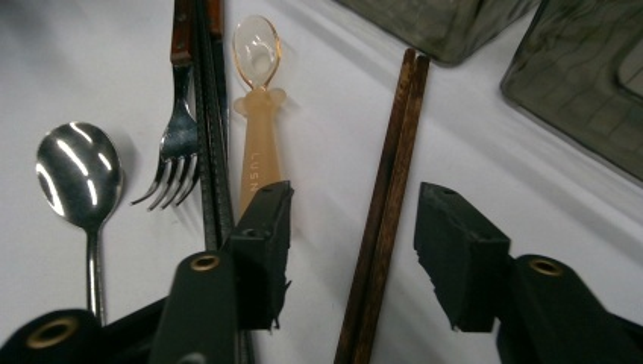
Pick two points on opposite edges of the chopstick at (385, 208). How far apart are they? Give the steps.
Physical size ~ 1.2 cm
Edges: (370, 205), (400, 212)
Size in pixels = sqrt((400 - 370)**2 + (212 - 205)**2) = 31 px
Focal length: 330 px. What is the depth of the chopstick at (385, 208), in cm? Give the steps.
Depth = focal length * physical size / size in pixels = 330 * 1.2 / 31 = 12.8 cm
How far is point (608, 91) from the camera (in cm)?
12.0
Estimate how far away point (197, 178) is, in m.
0.15
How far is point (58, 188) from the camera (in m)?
0.15
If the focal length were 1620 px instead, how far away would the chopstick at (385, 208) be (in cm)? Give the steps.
Depth = focal length * physical size / size in pixels = 1620 * 1.2 / 31 = 62.7 cm
